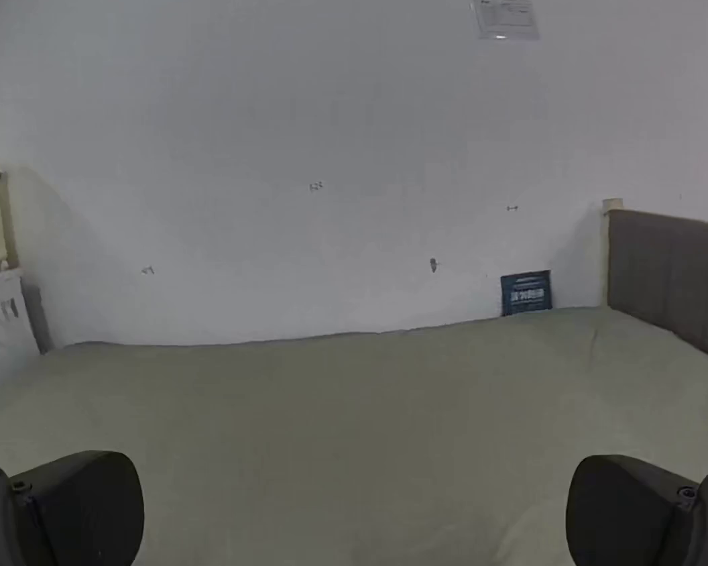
So is point column 562, row 292 further from the camera than 2000 mm, would you say?
No
Which is nearest the camera out of point column 167, row 279 and point column 657, row 350?
Point column 657, row 350
Please tell me the depth of point column 256, row 341 as seen from the camera. Answer in mm.
Approx. 1171 mm
